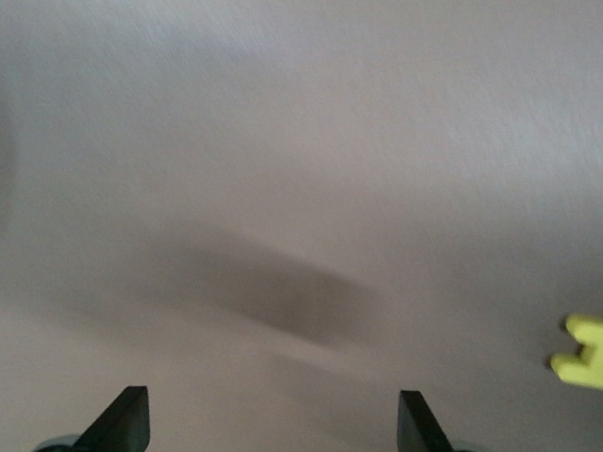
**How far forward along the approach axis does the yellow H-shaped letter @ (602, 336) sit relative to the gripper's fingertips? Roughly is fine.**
2 centimeters

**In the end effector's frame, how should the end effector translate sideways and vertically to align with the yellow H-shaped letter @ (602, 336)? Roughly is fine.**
14 centimeters right, 2 centimeters up

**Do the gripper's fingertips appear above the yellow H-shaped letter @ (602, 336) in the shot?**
no

